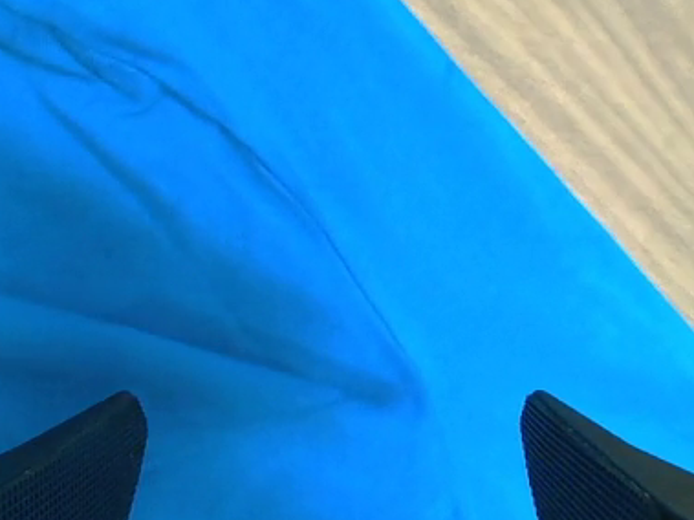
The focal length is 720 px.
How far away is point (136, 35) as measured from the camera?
16.9 cm

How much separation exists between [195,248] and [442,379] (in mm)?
85

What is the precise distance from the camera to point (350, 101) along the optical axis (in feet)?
0.640

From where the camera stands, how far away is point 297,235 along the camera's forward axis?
189 millimetres

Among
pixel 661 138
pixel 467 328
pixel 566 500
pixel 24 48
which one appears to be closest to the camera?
pixel 566 500

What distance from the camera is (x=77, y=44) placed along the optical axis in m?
0.163

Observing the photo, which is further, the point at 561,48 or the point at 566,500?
the point at 561,48

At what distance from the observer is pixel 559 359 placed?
0.770ft

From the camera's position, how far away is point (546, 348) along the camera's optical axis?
0.232 metres

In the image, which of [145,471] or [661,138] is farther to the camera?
[661,138]

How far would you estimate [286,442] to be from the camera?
0.191 metres

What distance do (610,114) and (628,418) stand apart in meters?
0.106

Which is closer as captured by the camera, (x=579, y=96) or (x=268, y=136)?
(x=268, y=136)

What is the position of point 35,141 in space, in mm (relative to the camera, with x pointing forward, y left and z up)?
(160, 68, 26)

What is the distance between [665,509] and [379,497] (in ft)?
0.432

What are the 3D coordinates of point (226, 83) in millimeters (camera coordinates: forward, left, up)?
(179, 29, 43)

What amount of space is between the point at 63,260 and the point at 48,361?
0.077 feet

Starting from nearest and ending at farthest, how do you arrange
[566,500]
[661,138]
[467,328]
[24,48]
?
[566,500]
[24,48]
[467,328]
[661,138]

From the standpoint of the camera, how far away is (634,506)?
8.8cm

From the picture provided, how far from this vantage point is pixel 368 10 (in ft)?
0.641

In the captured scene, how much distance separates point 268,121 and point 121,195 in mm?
41

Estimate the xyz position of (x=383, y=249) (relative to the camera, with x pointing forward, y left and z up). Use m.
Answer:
(0.202, -0.010, 0.003)
